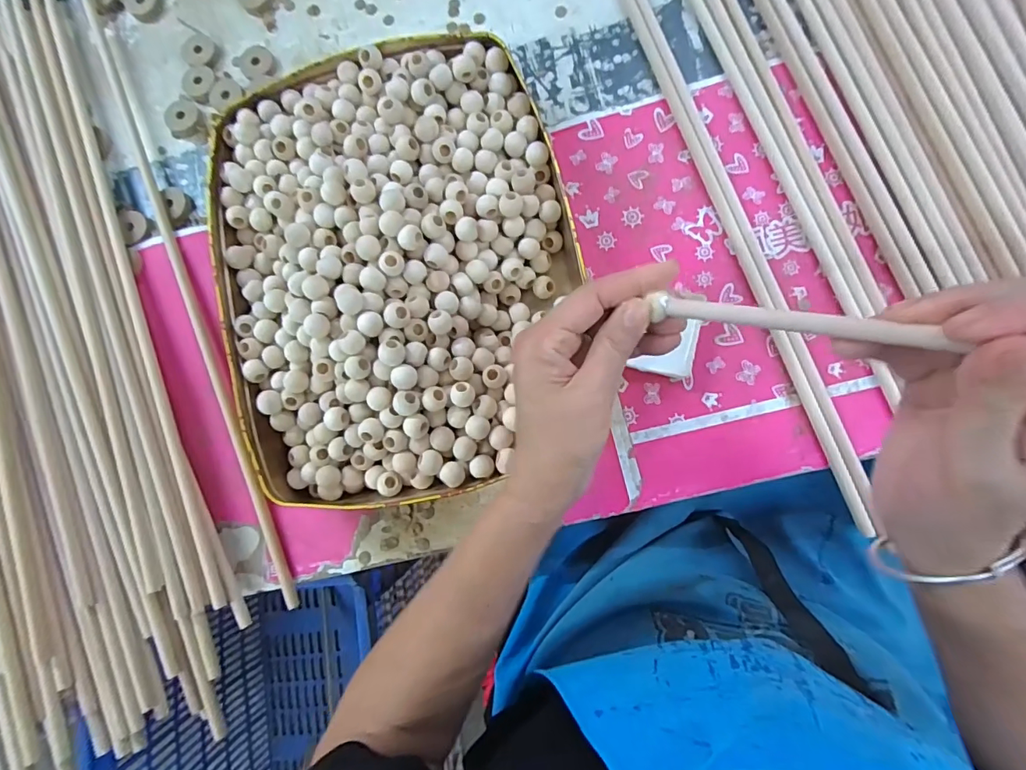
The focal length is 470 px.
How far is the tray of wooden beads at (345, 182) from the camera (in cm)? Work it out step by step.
Edges: (396, 38), (396, 505)
Real size ≈ 39.9 cm
Size in pixels = 505 − 38 = 467 px
Distance = focal length × real size / size in pixels = 470 × 39.9 / 467 = 40.2 cm
